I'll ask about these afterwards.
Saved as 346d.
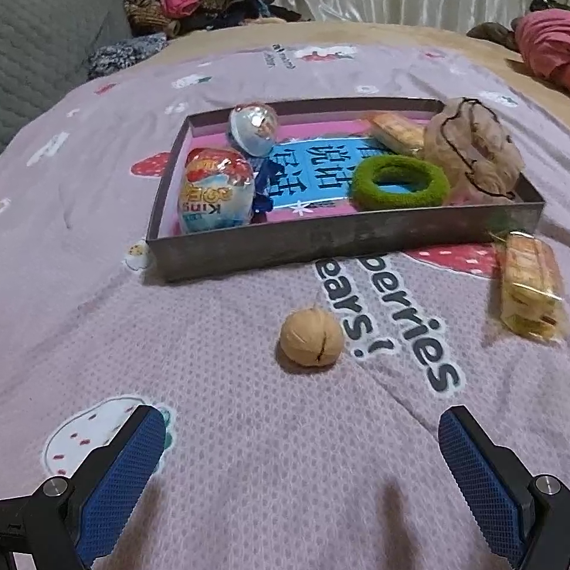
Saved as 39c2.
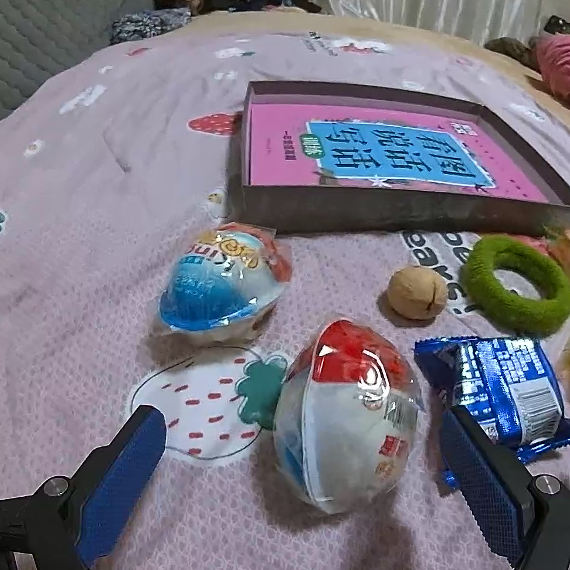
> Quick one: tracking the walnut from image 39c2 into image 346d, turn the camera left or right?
left
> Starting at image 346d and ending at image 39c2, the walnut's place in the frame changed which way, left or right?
right
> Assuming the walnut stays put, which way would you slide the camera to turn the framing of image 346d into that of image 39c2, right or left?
left
